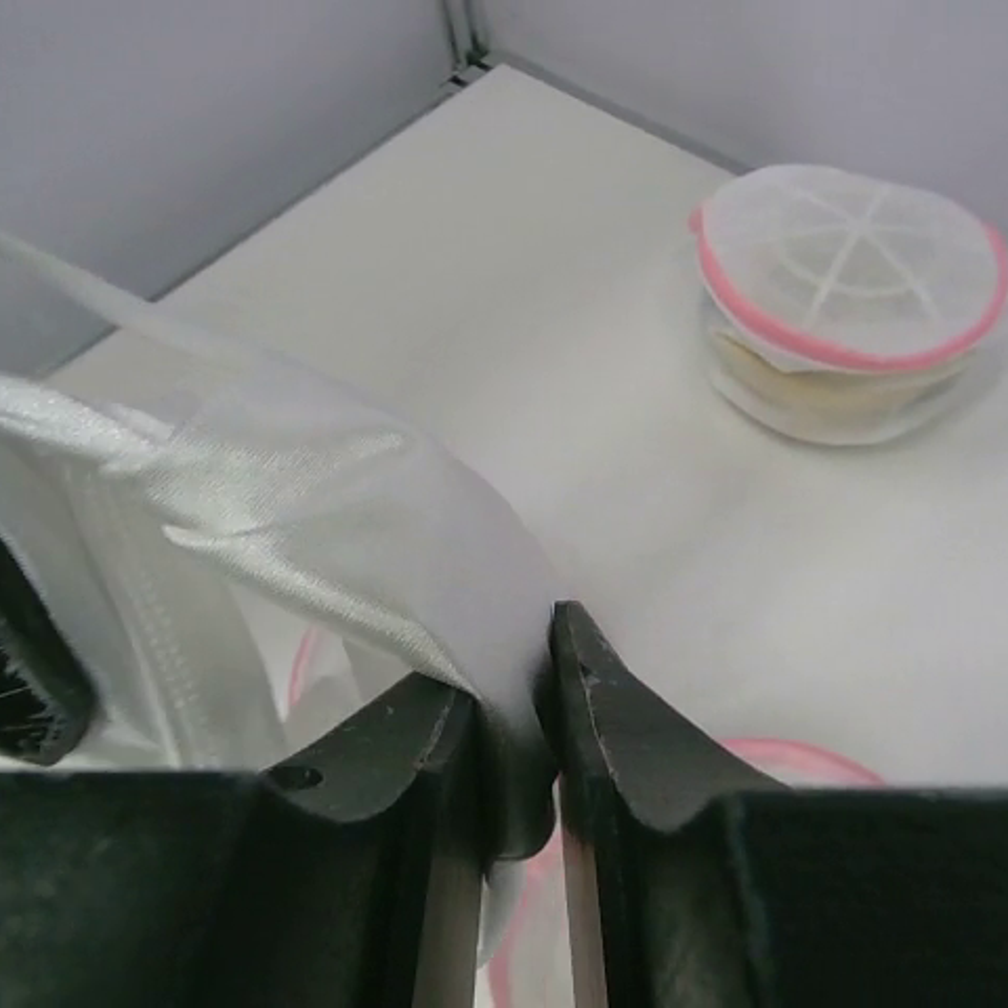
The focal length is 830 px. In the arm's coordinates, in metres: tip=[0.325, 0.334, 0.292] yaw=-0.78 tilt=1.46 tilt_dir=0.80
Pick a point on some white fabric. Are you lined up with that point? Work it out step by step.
White fabric: at (265, 481)
Where the gripper would land if lowered vertically: (523, 622)
Gap right in the picture: about -0.028 m
Gap up in the picture: about -0.005 m (measured in the arm's xy plane; from this camera angle, the point appears above the landing spot)
Picture right, in the arm's axes = (cos(yaw), sin(yaw)) = (cos(-0.78), sin(-0.78)) = (0.711, -0.703)
Picture up, in the arm's axes = (-sin(yaw), cos(yaw)) = (0.703, 0.711)
Move = gap right * picture right + gap up * picture up = -0.028 * (0.711, -0.703) + (-0.005) * (0.703, 0.711) = (-0.023, 0.016) m
Target = tip + move = (0.325, 0.334) + (-0.023, 0.016) = (0.302, 0.350) m
Distance to move = sqrt((-0.023)^2 + 0.016^2) = 0.028 m
Lined up (within 0.02 m)? 0.028 >= 0.02, so no
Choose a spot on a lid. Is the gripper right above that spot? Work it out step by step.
Lid: at (849, 271)
Where the gripper would land if lowered vertically: (523, 622)
Gap right in the picture: about 0.143 m
Gap up in the picture: about 0.261 m
Picture right, in the arm's axes = (cos(yaw), sin(yaw)) = (cos(-0.78), sin(-0.78)) = (0.711, -0.703)
Picture up, in the arm's axes = (-sin(yaw), cos(yaw)) = (0.703, 0.711)
Move = gap right * picture right + gap up * picture up = 0.143 * (0.711, -0.703) + 0.261 * (0.703, 0.711) = (0.285, 0.085) m
Target = tip + move = (0.325, 0.334) + (0.285, 0.085) = (0.610, 0.419) m
Distance to move = sqrt(0.285^2 + 0.085^2) = 0.297 m
Lined up (within 0.02 m)? 0.297 >= 0.02, so no
